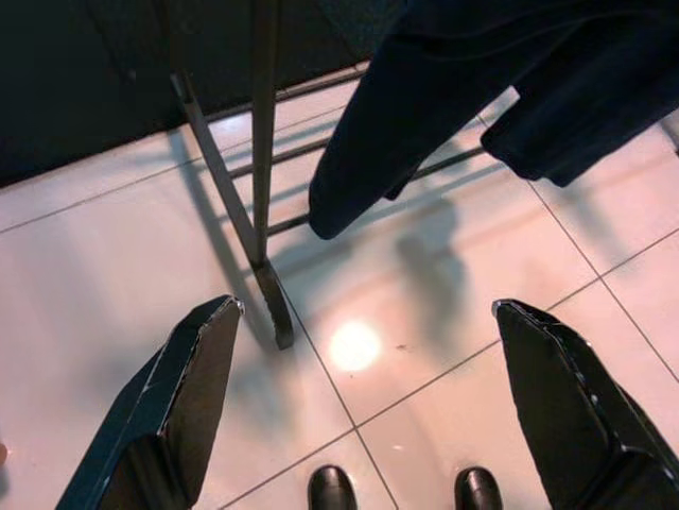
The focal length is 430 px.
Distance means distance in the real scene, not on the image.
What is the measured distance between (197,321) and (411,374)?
0.723 metres

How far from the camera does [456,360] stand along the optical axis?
2.588 feet

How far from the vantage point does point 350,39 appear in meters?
1.004

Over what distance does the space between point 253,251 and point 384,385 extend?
32.5cm

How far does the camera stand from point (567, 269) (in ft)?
2.876

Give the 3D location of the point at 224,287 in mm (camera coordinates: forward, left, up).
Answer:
(763, 208, -59)

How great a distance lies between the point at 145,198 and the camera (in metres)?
0.811

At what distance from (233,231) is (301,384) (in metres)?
0.304

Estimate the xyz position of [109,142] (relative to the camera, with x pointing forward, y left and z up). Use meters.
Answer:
(0.825, 0.446, 0.213)

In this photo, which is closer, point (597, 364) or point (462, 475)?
point (597, 364)

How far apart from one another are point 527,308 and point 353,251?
745mm

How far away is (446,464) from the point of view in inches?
28.29

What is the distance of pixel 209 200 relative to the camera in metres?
0.825

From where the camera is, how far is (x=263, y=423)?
27.52 inches

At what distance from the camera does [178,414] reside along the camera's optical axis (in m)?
0.071

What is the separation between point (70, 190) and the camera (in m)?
0.805

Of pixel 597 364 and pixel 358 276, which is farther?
pixel 358 276

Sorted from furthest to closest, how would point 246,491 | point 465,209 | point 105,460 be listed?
point 465,209
point 246,491
point 105,460

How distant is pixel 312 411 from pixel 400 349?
191 mm

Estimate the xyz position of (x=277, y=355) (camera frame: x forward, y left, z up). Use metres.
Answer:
(0.743, 0.111, -0.174)

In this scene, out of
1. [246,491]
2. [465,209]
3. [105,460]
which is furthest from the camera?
[465,209]

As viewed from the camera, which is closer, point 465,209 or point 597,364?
point 597,364

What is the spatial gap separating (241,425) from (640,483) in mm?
704
